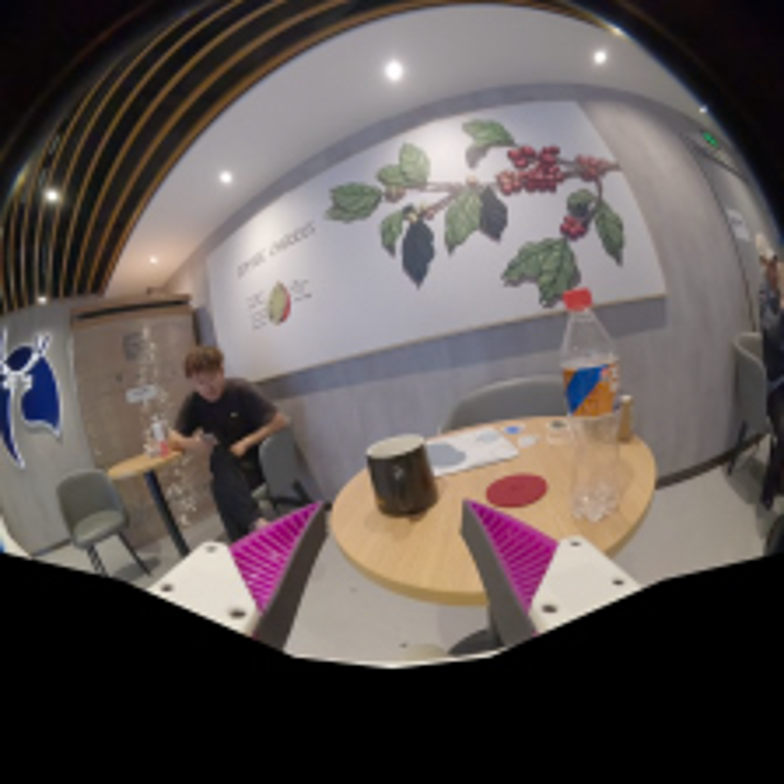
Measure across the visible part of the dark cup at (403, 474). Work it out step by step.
Physical size ≈ 7.9 cm
Edge pixels: (374, 481), (428, 469)
Size in the image = √((428 − 374)² + (481 − 469)²) = 55 px
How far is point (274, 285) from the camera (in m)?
1.844
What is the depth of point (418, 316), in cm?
150.0
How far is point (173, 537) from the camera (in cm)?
133.7
